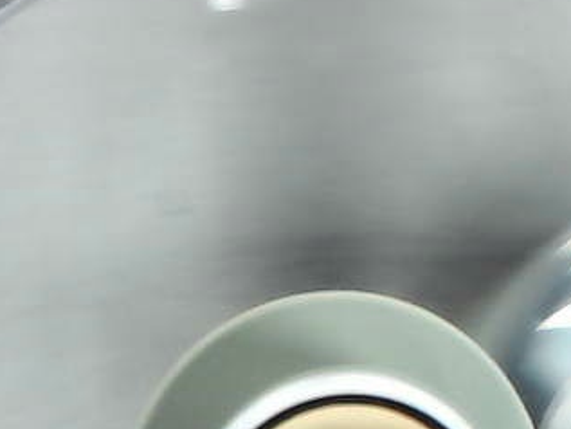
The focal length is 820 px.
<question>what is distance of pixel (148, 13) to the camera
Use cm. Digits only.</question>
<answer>49.9</answer>
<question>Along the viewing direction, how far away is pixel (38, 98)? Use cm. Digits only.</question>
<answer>48.6</answer>
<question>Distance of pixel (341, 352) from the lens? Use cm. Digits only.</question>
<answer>11.8</answer>
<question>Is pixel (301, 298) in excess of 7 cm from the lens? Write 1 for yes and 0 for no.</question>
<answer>1</answer>
